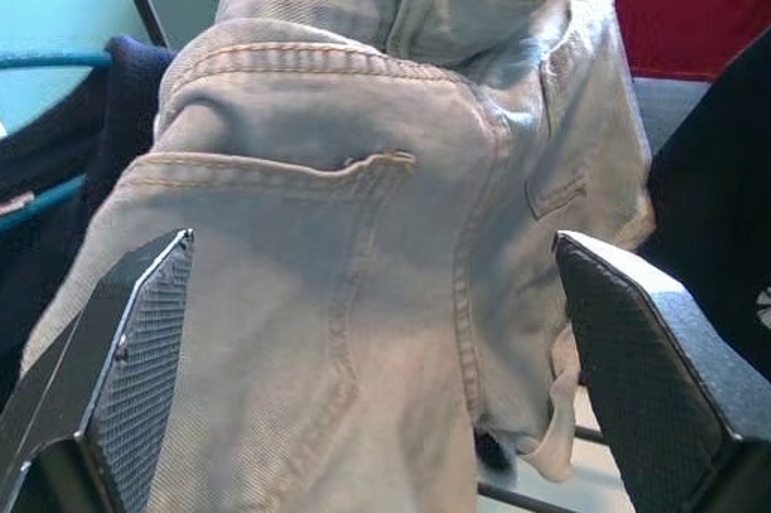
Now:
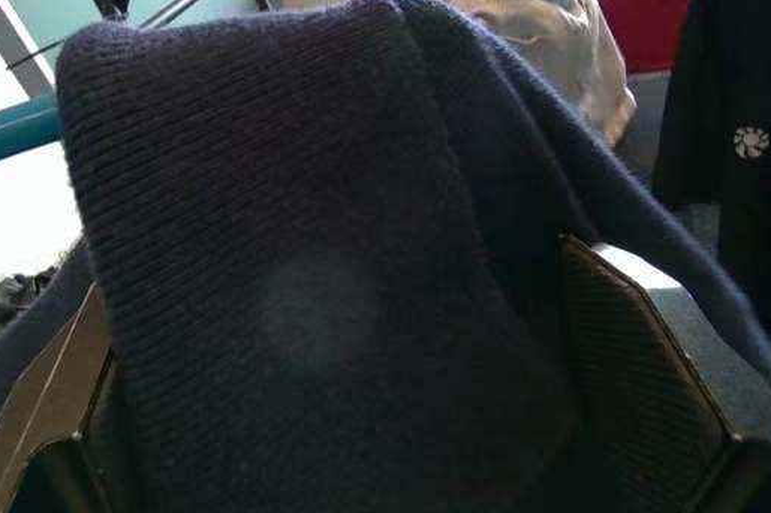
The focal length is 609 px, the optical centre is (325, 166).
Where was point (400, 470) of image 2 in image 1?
out of view
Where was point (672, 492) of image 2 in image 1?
on the gripper
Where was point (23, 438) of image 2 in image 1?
on the gripper
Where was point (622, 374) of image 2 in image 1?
on the gripper
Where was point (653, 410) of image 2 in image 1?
on the gripper
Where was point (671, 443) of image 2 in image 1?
on the gripper
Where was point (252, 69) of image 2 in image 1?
moved
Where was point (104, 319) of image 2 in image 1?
on the gripper
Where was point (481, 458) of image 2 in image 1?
out of view
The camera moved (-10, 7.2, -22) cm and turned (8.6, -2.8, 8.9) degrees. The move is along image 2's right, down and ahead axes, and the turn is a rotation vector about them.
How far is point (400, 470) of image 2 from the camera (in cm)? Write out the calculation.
Same point in image 1: out of view, so can't triangulate
Estimated depth ≈ 8.6 cm
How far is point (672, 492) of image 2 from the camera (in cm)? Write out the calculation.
Same point in image 1: it moves with the camera, so can't triangulate
Estimated depth ≈ 7.1 cm
